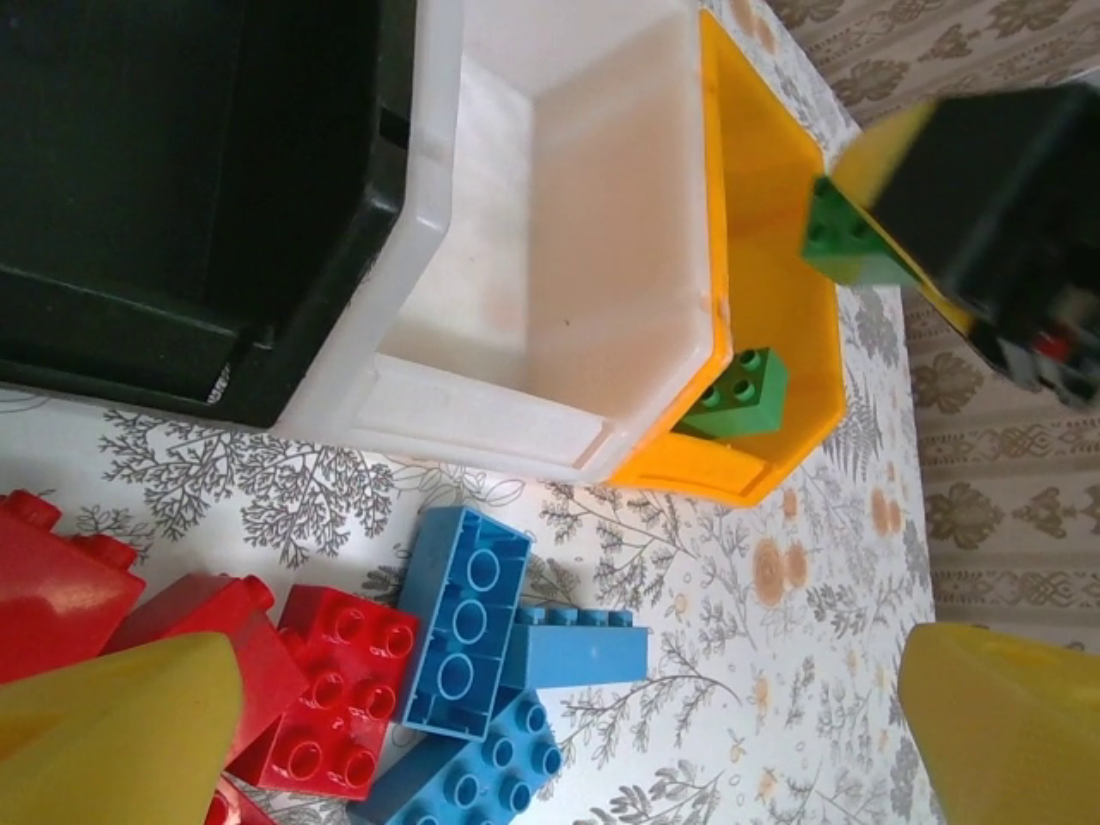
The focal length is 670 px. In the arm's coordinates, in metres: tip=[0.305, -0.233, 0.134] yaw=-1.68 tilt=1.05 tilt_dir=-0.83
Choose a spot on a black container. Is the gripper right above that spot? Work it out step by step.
Black container: pixel (203, 153)
Spot straight below the gripper: (275, 634)
Offset right in the image ~ -0.022 m
Offset up in the image ~ 0.125 m
Image right, in the arm's axes = (cos(yaw), sin(yaw)) = (cos(-1.68), sin(-1.68)) = (-0.109, -0.994)
Image up, in the arm's axes = (-sin(yaw), cos(yaw)) = (0.994, -0.109)
Move = offset right * image right + offset up * image up = -0.022 * (-0.109, -0.994) + 0.125 * (0.994, -0.109) = (0.127, 0.008) m
Goal = tip + move = (0.305, -0.233) + (0.127, 0.008) = (0.432, -0.225) m
Length of the move = sqrt(0.127**2 + 0.008**2) = 0.127 m
Lined up (within 0.02 m)? 0.127 >= 0.02, so no
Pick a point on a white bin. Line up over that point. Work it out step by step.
White bin: pixel (552, 327)
Spot straight below the gripper: (275, 634)
Offset right in the image ~ 0.104 m
Offset up in the image ~ 0.107 m
Image right, in the arm's axes = (cos(yaw), sin(yaw)) = (cos(-1.68), sin(-1.68)) = (-0.109, -0.994)
Image up, in the arm's axes = (-sin(yaw), cos(yaw)) = (0.994, -0.109)
Move = offset right * image right + offset up * image up = 0.104 * (-0.109, -0.994) + 0.107 * (0.994, -0.109) = (0.095, -0.115) m
Goal = tip + move = (0.305, -0.233) + (0.095, -0.115) = (0.400, -0.348) m
Length of the move = sqrt(0.095**2 + (-0.115)**2) = 0.149 m
Lined up already (within 0.02 m)? 0.149 >= 0.02, so no
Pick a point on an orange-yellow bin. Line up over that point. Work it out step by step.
Orange-yellow bin: pixel (765, 164)
Spot straight below the gripper: (275, 634)
Offset right in the image ~ 0.206 m
Offset up in the image ~ 0.209 m
Image right, in the arm's axes = (cos(yaw), sin(yaw)) = (cos(-1.68), sin(-1.68)) = (-0.109, -0.994)
Image up, in the arm's axes = (-sin(yaw), cos(yaw)) = (0.994, -0.109)
Move = offset right * image right + offset up * image up = 0.206 * (-0.109, -0.994) + 0.209 * (0.994, -0.109) = (0.185, -0.228) m
Goal = tip + move = (0.305, -0.233) + (0.185, -0.228) = (0.490, -0.461) m
Length of the move = sqrt(0.185**2 + (-0.228)**2) = 0.294 m
Lined up already (within 0.02 m)? 0.294 >= 0.02, so no
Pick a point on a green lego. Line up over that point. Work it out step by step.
Green lego: pixel (743, 403)
Spot straight below the gripper: (275, 634)
Offset right in the image ~ 0.174 m
Offset up in the image ~ 0.082 m
Image right, in the arm's axes = (cos(yaw), sin(yaw)) = (cos(-1.68), sin(-1.68)) = (-0.109, -0.994)
Image up, in the arm's axes = (-sin(yaw), cos(yaw)) = (0.994, -0.109)
Move = offset right * image right + offset up * image up = 0.174 * (-0.109, -0.994) + 0.082 * (0.994, -0.109) = (0.063, -0.182) m
Goal = tip + move = (0.305, -0.233) + (0.063, -0.182) = (0.368, -0.415) m
Length of the move = sqrt(0.063**2 + (-0.182)**2) = 0.193 m
Lined up already (within 0.02 m)? 0.193 >= 0.02, so no
